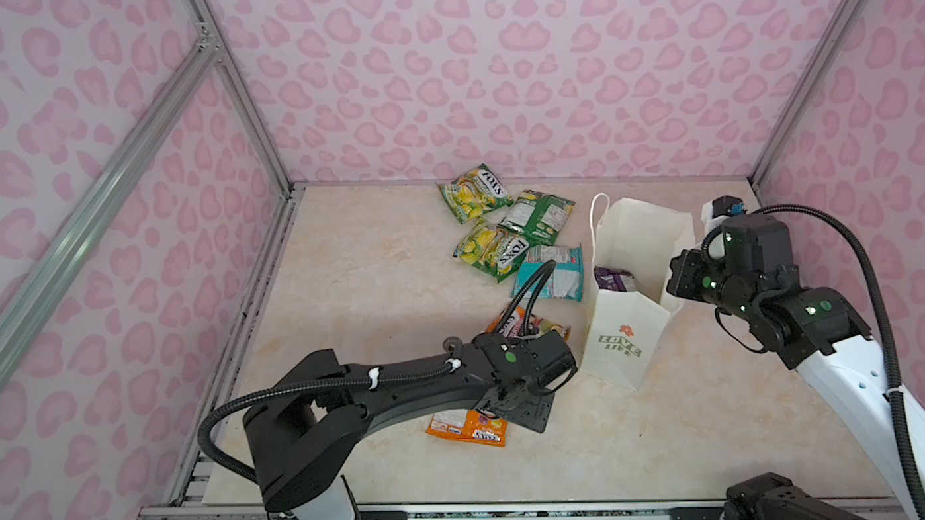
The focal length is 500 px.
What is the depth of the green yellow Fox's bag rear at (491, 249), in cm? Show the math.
Actual size: about 10.7 cm
Edge pixels: (479, 271), (503, 227)
Apparent size = sqrt((503 - 479)^2 + (271 - 227)^2) = 50 px
Distance from the camera = focal length * actual size / apparent size = 500 * 10.7 / 50 = 107.0 cm
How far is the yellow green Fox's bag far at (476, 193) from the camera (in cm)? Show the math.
Actual size: about 14.2 cm
Edge pixels: (448, 205), (503, 181)
Apparent size = sqrt((503 - 448)^2 + (205 - 181)^2) = 60 px
Distance from the camera = focal length * actual size / apparent size = 500 * 14.2 / 60 = 118.3 cm
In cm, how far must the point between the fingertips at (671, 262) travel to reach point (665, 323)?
10.4
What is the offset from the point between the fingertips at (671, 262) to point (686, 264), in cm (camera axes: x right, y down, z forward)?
-1.9, -0.6, -10.7
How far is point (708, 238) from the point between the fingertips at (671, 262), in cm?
13.8
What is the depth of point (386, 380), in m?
0.49
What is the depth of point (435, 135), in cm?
115.7
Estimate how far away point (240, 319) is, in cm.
103.9
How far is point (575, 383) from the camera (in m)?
0.91
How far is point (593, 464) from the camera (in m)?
0.82
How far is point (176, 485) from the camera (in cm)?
84.2
